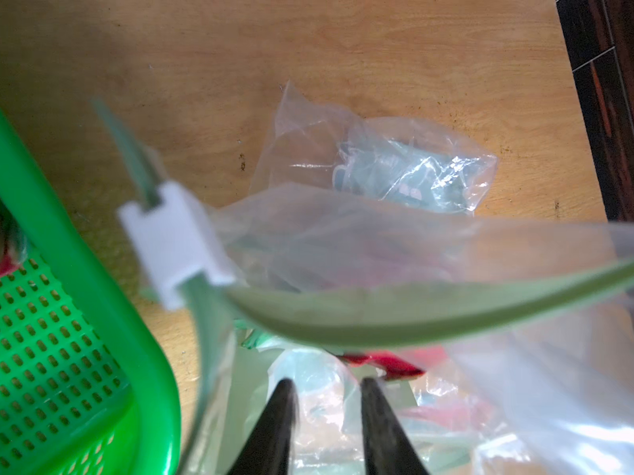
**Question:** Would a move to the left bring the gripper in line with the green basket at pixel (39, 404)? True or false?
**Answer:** True

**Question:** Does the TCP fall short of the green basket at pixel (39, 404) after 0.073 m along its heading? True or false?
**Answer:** False

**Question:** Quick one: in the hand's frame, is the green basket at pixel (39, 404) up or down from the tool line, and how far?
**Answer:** Down: 0.075 m

